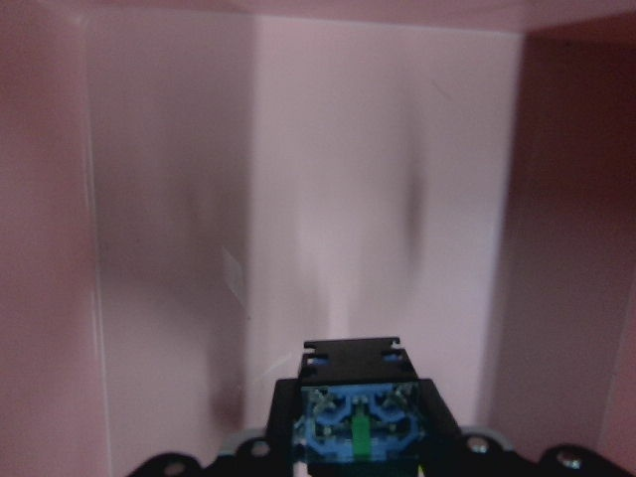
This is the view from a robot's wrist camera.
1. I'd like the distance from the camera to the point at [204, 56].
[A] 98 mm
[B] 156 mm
[B] 156 mm
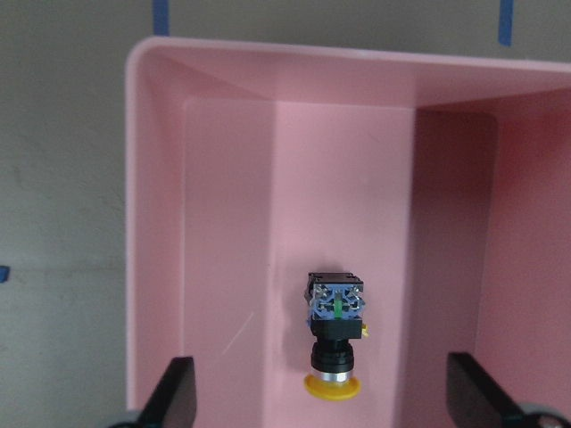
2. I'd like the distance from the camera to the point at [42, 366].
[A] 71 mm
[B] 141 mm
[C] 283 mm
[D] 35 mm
[C] 283 mm
